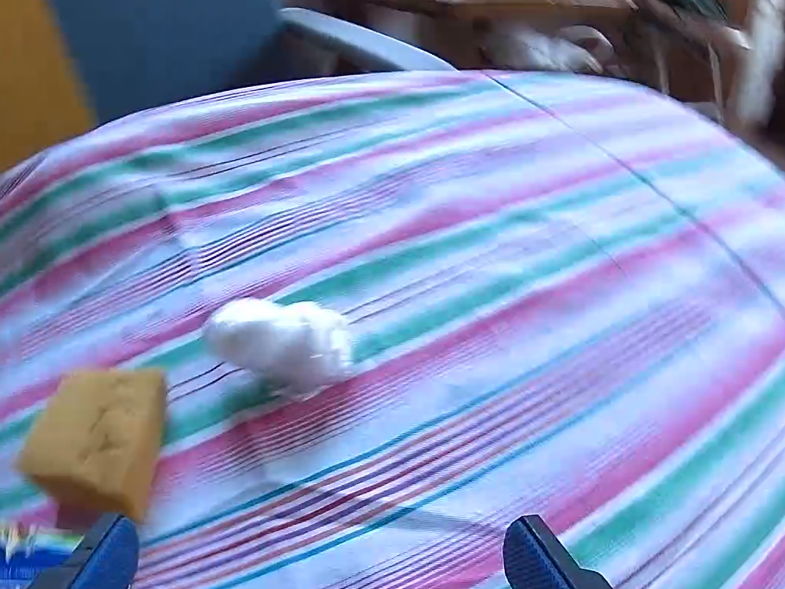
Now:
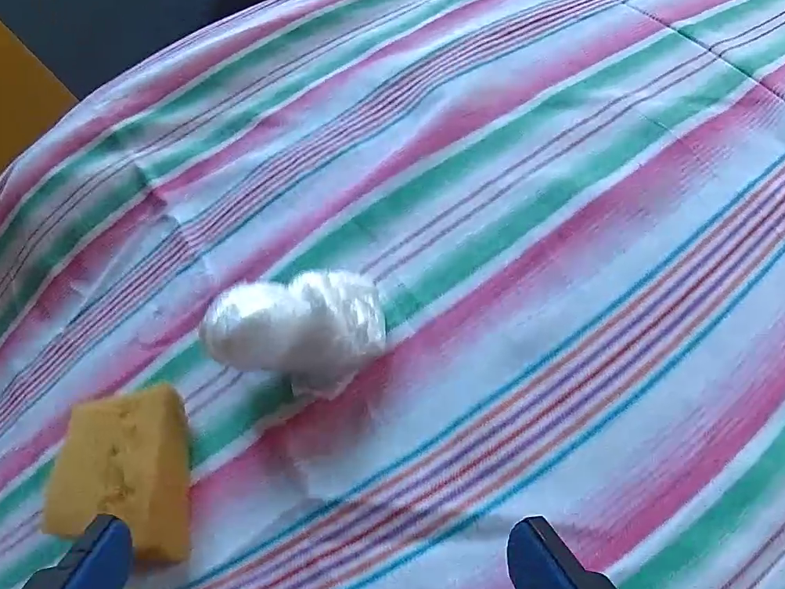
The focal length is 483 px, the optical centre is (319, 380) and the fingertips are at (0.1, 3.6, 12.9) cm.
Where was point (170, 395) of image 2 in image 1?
[161, 379]
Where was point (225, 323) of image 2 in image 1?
[232, 322]
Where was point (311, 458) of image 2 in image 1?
[276, 449]
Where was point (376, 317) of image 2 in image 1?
[348, 349]
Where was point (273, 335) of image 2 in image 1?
[267, 342]
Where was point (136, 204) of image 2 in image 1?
[150, 221]
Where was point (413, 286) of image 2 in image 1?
[379, 334]
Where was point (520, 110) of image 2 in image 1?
[488, 217]
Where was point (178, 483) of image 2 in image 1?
[151, 456]
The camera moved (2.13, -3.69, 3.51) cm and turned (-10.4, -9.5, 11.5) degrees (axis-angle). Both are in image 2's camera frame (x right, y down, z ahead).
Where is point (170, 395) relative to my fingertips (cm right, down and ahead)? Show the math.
In image 1: (161, 379)
Lens distortion: small
With the camera's turn undone = (161, 379) rotated by (10.4, 9.5, -11.5) degrees = (238, 316)
Disparity in y = 316 − 395 = -79 px
Pixels from centre = 316 − 380 = -64 px
Depth = (focal length × move down − pixels from centre × move ahead) ÷ disparity = (483 × (-3.69) − (-64) × 3.51) ÷ (-79) = (-1782.27 − (-224.64)) ÷ (-79) = -1557.63 ÷ (-79) = 19.7 cm
Right of the camera ≈ -6.3 cm
Down from the camera ≈ 0.6 cm
Offset = (right, down, depth) − fingertips = (-6.3, 0.6, 19.7) − (0.1, 3.6, 12.9) = (-6.4, -3.0, 6.8) cm
Would closing now pinch that exact spot? no
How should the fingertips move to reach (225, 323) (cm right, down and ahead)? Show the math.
In image 1: (232, 322)
Lens distortion: small
With the camera's turn undone = (232, 322) rotated by (10.4, 9.5, -11.5) degrees = (292, 244)
Disparity in y = 244 − 323 = -79 px
Pixels from centre = 244 − 380 = -136 px
Depth = (focal length × move down − pixels from centre × move ahead) ÷ disparity = (483 × (-3.69) − (-136) × 3.51) ÷ (-79) = (-1782.27 − (-477.36)) ÷ (-79) = -1304.91 ÷ (-79) = 16.5 cm
Right of the camera = (x − centre x) × depth ÷ focal length = (225 − 319) × 16.5 ÷ 483 = -3.2 cm
Down from the camera = (y − centre y) × depth ÷ focal length = (323 − 380) × 16.5 ÷ 483 = -1.9 cm
Offset = (right, down, depth) − fingertips = (-3.2, -1.9, 16.5) − (0.1, 3.6, 12.9) = (-3.3, -5.5, 3.6) cm
Would closing now pinch that exact spot? no
